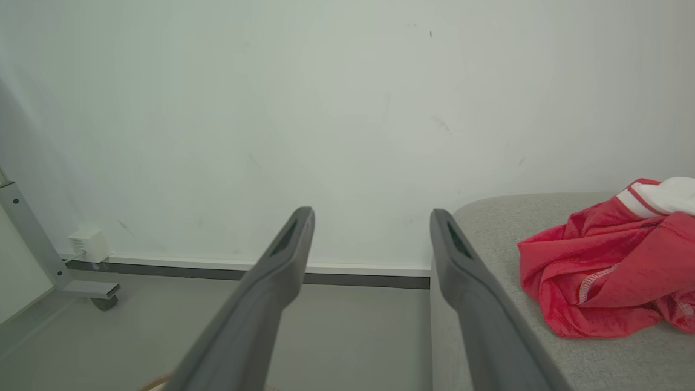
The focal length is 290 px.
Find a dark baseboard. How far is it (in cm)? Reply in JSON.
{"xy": [404, 282], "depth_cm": 78.2}
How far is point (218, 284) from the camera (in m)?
0.864
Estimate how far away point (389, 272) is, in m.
0.770
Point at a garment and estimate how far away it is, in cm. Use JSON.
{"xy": [620, 269], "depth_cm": 22.5}
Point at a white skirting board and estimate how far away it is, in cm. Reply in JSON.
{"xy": [160, 261], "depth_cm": 88.3}
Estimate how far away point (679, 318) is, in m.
0.217
